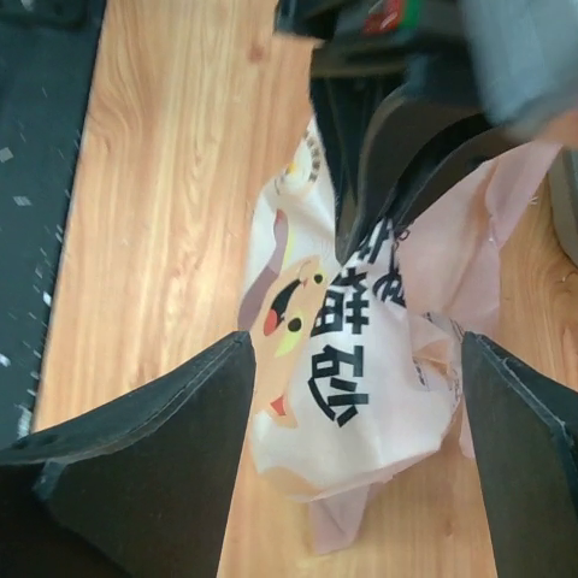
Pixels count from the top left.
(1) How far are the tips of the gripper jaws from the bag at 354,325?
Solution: Approximately 34mm
